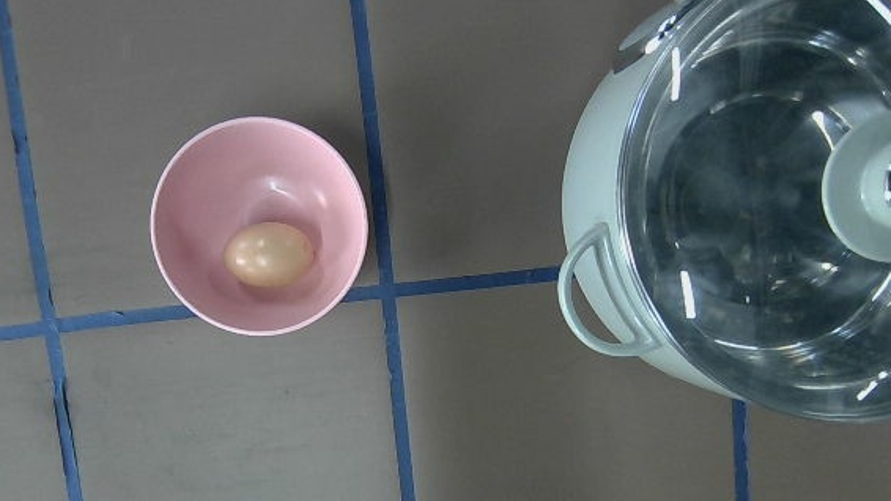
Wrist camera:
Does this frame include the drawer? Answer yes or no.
no
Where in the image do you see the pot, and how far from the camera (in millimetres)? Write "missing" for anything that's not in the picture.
<595, 215>, 401 mm
